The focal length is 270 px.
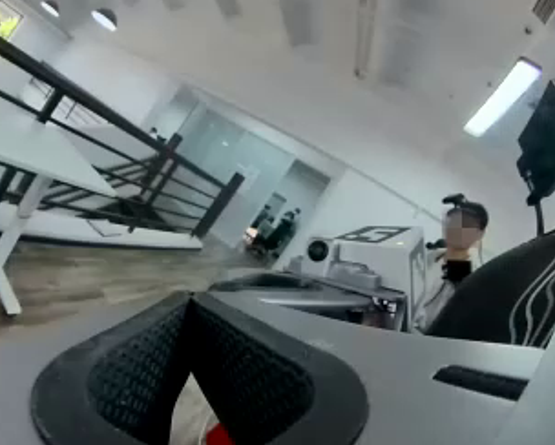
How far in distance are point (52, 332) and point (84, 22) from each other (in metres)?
8.506

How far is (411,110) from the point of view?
422.5 centimetres

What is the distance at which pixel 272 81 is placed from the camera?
455.7cm

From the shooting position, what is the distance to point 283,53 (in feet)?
14.886

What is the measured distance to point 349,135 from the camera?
4.346 metres

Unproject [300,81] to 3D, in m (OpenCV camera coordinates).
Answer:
(0.502, -2.398, 4.493)

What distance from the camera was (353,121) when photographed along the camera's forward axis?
435.2cm

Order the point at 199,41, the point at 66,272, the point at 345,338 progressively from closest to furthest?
the point at 345,338 < the point at 66,272 < the point at 199,41

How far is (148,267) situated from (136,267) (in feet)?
0.670

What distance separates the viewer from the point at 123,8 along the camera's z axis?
15.617 ft

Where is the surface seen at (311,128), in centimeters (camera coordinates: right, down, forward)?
(59.4, -149.2, 443.3)

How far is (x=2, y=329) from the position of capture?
874 millimetres

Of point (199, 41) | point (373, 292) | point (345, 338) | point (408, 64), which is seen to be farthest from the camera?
point (199, 41)

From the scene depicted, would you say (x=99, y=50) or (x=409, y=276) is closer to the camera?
(x=409, y=276)

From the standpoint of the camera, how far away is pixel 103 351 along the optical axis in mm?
62

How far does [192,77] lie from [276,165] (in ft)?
8.561

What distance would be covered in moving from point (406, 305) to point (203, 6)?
6287 mm

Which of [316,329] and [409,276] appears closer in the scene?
[316,329]

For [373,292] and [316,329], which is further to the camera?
[373,292]

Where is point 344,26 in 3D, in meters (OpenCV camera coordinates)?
(1.181, -2.821, 3.611)

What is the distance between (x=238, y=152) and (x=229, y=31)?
8.577 feet

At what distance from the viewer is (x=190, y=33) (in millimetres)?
4705

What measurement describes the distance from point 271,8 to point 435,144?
11.262 ft
